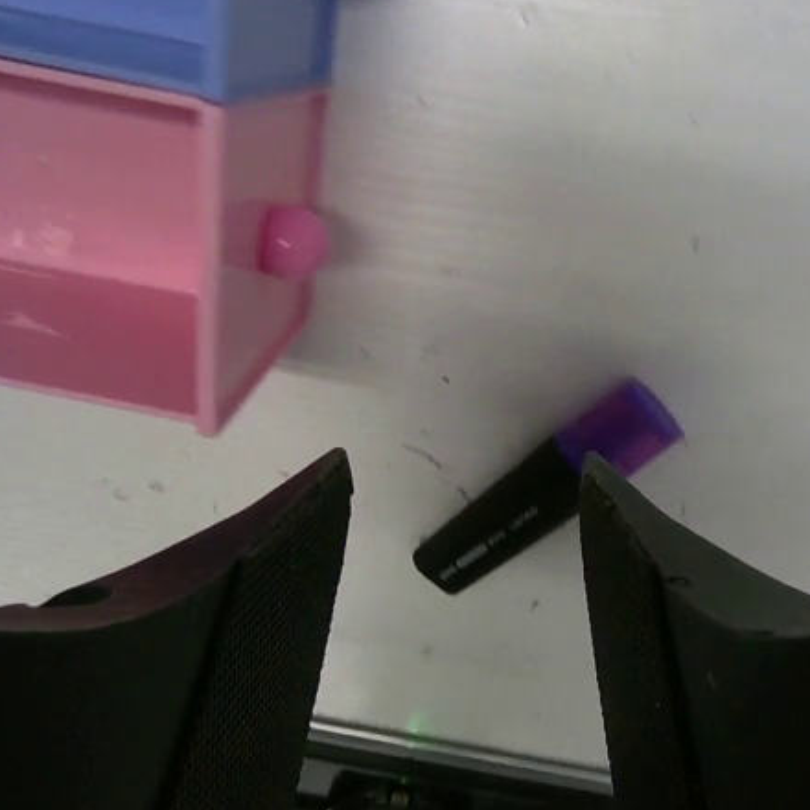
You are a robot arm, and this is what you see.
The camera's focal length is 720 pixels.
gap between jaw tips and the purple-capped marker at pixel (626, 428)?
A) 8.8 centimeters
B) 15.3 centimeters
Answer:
A
